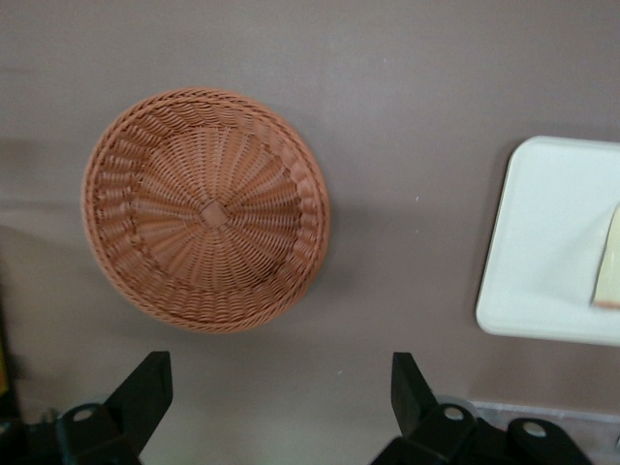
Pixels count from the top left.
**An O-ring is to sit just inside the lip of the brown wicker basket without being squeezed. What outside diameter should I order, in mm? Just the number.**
273

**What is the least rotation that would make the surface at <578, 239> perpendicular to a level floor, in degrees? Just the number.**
90

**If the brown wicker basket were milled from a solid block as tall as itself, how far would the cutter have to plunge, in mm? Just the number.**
45

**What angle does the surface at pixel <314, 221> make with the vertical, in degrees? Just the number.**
27

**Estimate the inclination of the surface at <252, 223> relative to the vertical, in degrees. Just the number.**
89

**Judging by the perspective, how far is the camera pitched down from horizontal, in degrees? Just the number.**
75

